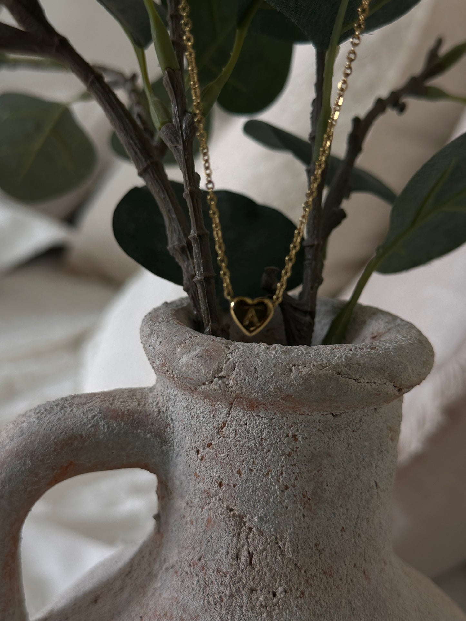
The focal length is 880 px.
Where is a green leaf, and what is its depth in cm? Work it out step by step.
Position in the image: (240, 238)
Edge pixels: (113, 223), (301, 251)
Apparent span = √((301 - 113)² + (251 - 223)²) = 190 px
Physical span ≈ 5.3 cm
Distance from the camera = focal length · physical span / apparent span = 880 · 5.3 / 190 = 24.5 cm
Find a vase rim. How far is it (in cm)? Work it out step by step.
Position in the image: (290, 367)
Edge pixels: (146, 352), (431, 364)
Apparent span = √((431 - 146)² + (364 - 352)²) = 285 px
Physical span ≈ 6.2 cm
Distance from the camera = focal length · physical span / apparent span = 880 · 6.2 / 285 = 19.1 cm
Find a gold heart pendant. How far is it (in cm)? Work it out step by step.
Position in the image: (252, 314)
Edge pixels: (231, 314), (272, 314)
Apparent span = 272 - 231 = 41 px
Physical span ≈ 1.1 cm
Distance from the camera = focal length · physical span / apparent span = 880 · 1.1 / 41 = 23.6 cm
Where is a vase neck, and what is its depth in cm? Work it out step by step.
Position in the image: (291, 477)
Edge pixels: (179, 464), (390, 490)
Apparent span = √((390 - 179)² + (490 - 464)²) = 213 px
Physical span ≈ 4.8 cm
Distance from the camera = focal length · physical span / apparent span = 880 · 4.8 / 213 = 19.8 cm
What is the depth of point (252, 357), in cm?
18.8
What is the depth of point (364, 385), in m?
0.189
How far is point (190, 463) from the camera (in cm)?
20.4
